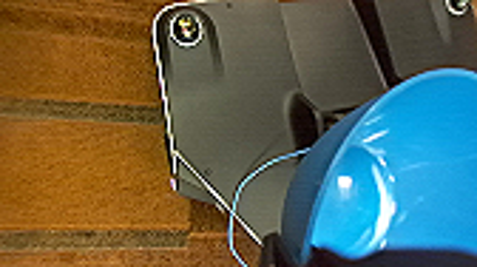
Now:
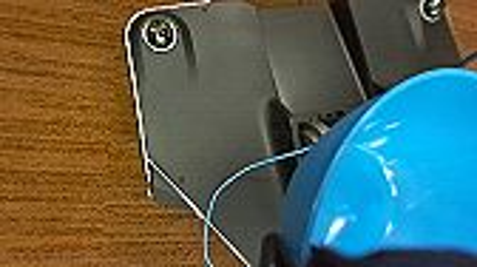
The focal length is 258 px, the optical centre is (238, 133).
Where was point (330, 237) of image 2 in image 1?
hidden
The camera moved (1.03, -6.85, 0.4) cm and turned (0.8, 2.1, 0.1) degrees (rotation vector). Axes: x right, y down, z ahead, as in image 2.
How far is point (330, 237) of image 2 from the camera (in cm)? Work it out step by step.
Match in image 1: hidden, so can't triangulate
Estimated depth: about 17.2 cm
